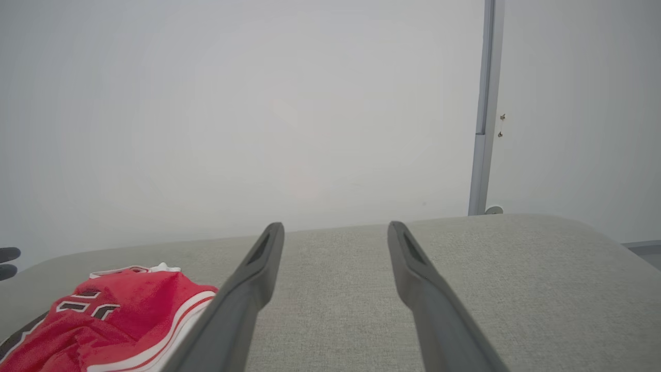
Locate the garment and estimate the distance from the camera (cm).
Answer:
(103, 325), 22.2 cm

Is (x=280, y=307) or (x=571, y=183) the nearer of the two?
(x=280, y=307)

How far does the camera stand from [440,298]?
0.226ft

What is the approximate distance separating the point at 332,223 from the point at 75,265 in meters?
0.499

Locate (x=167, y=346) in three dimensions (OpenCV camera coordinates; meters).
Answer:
(-0.141, 0.140, 0.217)

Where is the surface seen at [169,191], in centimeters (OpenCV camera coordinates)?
(-37.2, 1.5, 58.9)

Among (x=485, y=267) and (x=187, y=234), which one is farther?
(x=187, y=234)

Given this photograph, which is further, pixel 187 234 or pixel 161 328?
pixel 187 234

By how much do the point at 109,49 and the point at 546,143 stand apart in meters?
0.955

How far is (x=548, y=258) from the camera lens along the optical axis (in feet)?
1.014

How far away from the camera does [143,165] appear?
0.569 m

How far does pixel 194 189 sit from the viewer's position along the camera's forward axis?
0.585m

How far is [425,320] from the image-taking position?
68 mm

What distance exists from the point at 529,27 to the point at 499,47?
0.227ft

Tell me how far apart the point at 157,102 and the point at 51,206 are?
0.431 meters

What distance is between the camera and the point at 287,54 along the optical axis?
0.479 meters

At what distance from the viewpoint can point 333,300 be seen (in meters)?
0.285

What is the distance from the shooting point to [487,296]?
0.265 m
